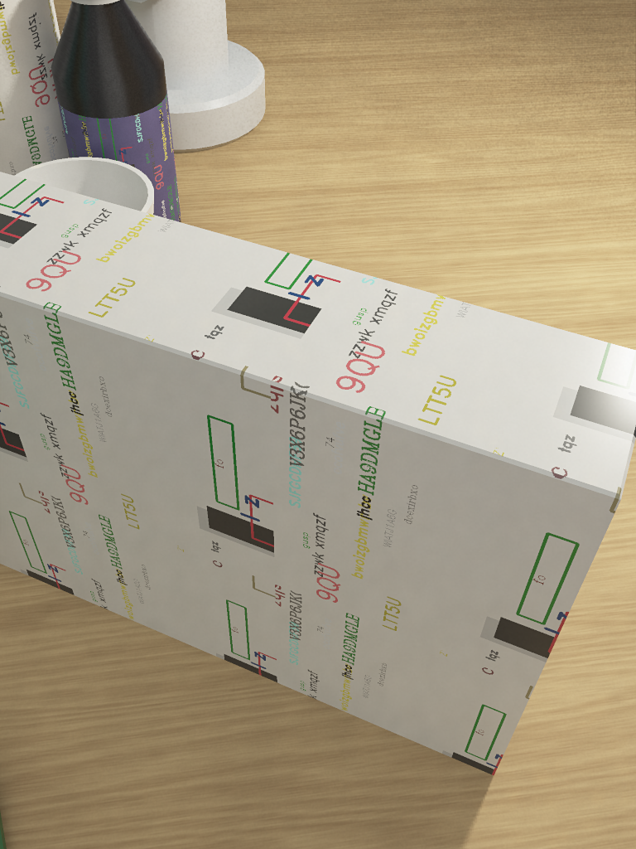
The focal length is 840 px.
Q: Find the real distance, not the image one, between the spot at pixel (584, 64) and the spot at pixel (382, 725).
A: 62.2 centimetres
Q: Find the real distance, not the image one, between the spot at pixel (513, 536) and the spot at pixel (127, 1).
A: 49.7 centimetres
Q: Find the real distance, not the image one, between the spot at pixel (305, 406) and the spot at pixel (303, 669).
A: 13.6 centimetres
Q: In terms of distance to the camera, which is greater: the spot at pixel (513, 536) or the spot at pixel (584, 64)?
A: the spot at pixel (584, 64)
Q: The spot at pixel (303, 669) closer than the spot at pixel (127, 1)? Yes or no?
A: yes
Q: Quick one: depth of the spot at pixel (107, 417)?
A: 24.9 centimetres
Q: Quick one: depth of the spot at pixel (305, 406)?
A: 20.9 centimetres
